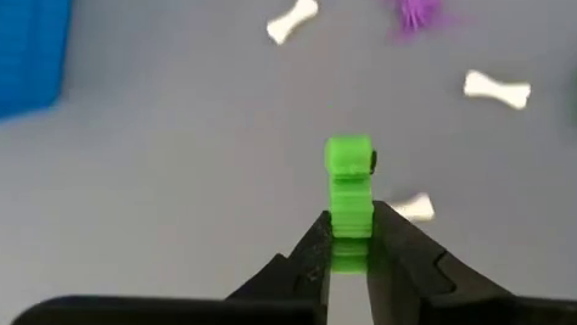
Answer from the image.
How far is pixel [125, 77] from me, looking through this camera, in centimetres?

About 20.6 cm from the camera.

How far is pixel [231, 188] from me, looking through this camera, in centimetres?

About 19.9 cm from the camera.

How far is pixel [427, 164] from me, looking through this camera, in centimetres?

About 17.3 cm from the camera.

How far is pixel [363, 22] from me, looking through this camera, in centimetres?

About 17.2 cm from the camera.

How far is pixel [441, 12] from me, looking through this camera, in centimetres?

About 16.3 cm from the camera.

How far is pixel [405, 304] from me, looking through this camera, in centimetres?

About 6.2 cm from the camera.

